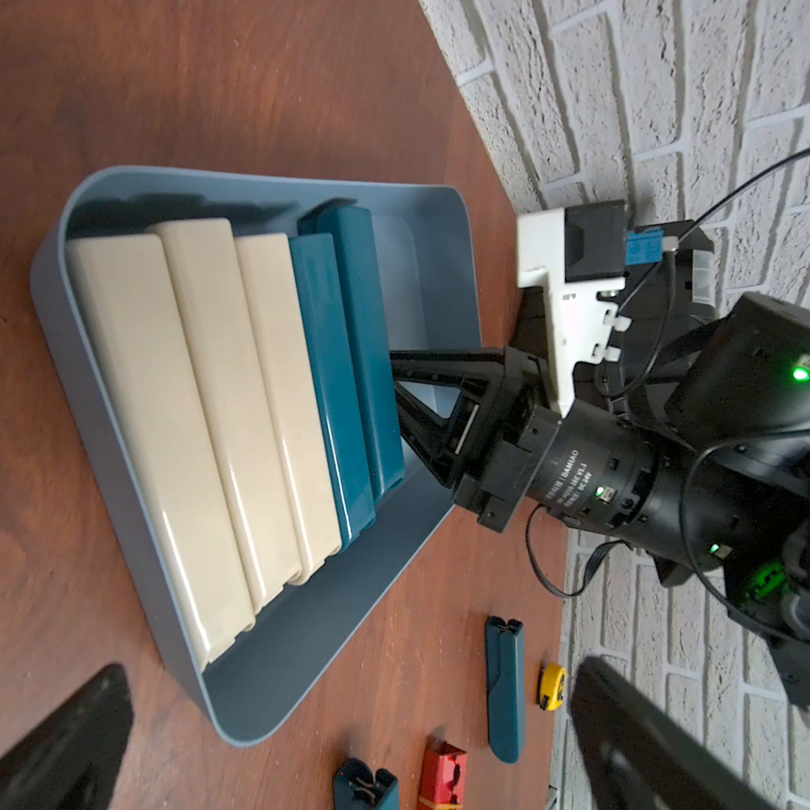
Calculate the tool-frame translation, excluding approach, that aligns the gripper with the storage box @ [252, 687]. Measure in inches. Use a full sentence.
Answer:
Move the gripper 1.7 inches to the left and 3.5 inches down.
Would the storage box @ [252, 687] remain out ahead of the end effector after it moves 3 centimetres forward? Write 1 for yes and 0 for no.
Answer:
1
